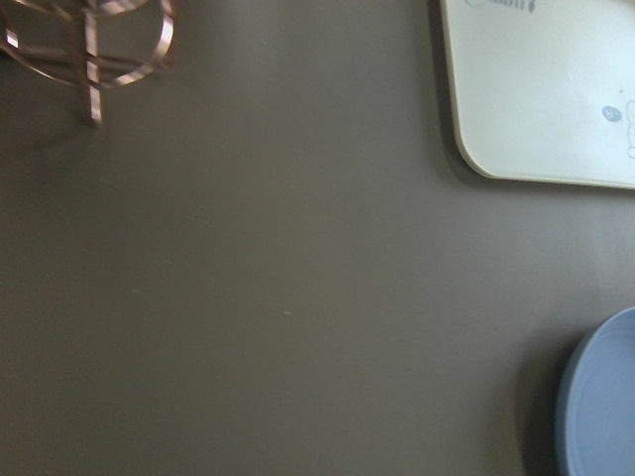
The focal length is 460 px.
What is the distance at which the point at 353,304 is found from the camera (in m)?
0.355

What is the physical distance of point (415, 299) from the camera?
1.223 ft

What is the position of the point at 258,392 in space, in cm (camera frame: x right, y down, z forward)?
(-4.2, 10.6, 32.2)

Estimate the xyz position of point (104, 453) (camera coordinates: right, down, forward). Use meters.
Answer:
(-0.133, 0.133, 0.287)

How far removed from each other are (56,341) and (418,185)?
0.955ft

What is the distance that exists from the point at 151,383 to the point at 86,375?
0.039 metres

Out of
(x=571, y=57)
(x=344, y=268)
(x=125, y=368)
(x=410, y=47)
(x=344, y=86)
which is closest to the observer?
(x=125, y=368)

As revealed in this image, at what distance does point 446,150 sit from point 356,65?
108 mm

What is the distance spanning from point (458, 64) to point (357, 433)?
33.1 cm

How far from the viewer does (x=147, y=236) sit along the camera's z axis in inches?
12.37

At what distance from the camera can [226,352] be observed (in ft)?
1.049

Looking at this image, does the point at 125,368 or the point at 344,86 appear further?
the point at 344,86

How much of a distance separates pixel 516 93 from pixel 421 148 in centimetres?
12.3

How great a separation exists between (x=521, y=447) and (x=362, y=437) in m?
0.145

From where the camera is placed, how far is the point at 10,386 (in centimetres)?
27.5

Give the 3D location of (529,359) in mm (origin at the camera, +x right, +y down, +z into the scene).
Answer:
(183, 103, 400)

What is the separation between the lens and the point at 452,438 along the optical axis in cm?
36.3

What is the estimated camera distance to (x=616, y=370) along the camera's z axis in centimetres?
41.1

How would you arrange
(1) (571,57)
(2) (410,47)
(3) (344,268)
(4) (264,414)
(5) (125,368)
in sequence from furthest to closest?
(1) (571,57) → (2) (410,47) → (3) (344,268) → (4) (264,414) → (5) (125,368)

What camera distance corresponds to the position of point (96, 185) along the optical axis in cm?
30.9

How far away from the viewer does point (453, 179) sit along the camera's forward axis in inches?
15.99

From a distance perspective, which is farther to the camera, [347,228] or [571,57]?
[571,57]

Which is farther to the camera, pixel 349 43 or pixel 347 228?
pixel 349 43
